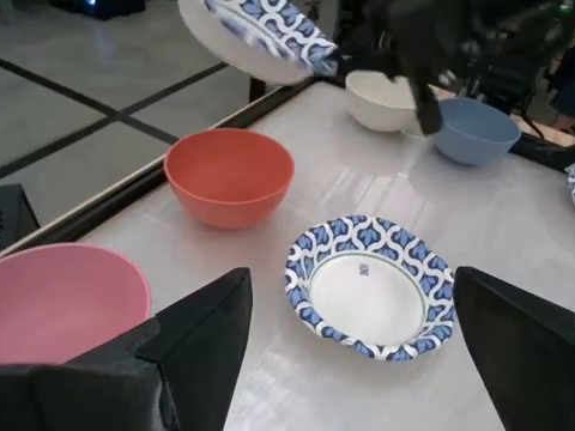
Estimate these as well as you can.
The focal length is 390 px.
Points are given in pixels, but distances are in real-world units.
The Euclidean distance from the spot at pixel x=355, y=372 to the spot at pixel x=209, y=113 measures 96.6 inches.
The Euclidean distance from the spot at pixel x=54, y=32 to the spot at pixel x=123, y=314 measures 141.6 inches.
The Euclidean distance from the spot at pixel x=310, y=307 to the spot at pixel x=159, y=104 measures 98.5 inches.
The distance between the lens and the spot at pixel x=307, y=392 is 13.6 inches.
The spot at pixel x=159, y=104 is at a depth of 101.7 inches.
